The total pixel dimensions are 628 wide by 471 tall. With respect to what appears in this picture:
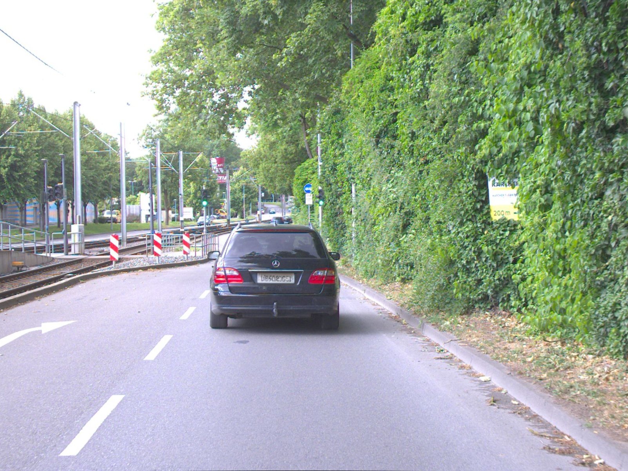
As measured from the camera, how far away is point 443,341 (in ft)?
55.7

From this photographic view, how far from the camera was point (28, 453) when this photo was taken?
883cm

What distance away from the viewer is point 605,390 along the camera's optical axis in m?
10.7

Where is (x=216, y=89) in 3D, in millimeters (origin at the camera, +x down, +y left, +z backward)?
(-5426, 3644, -50335)

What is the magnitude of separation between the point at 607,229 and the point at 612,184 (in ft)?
2.46

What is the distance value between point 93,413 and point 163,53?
4001 cm

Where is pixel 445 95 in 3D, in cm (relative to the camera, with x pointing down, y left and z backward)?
(-171, -161, -1653)

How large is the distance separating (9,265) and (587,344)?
32.0 meters

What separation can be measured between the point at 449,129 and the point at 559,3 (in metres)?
6.49

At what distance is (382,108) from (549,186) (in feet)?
44.8

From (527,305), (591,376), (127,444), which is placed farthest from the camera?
(527,305)

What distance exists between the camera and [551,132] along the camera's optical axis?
13842 millimetres

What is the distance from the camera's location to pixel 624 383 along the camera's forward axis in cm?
1078

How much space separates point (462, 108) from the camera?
643 inches

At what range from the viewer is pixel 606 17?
10555mm

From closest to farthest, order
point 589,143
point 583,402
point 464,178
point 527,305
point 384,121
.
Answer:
1. point 583,402
2. point 589,143
3. point 527,305
4. point 464,178
5. point 384,121

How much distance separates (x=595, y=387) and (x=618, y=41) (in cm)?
279

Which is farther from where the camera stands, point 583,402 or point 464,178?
point 464,178

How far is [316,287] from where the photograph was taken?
17318 millimetres

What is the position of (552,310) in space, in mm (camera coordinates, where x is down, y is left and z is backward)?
(823, -2626, -14830)

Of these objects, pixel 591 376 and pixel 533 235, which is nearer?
pixel 591 376

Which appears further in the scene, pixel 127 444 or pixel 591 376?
pixel 591 376

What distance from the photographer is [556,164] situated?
12694 millimetres
